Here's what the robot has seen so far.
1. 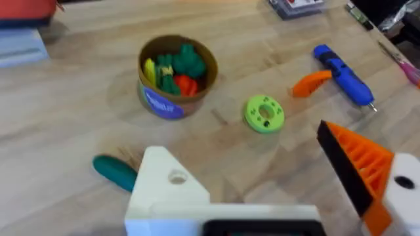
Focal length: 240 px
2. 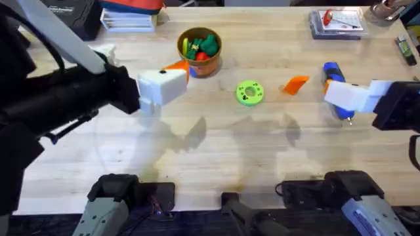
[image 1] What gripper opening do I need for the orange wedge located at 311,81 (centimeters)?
4.1 centimeters.
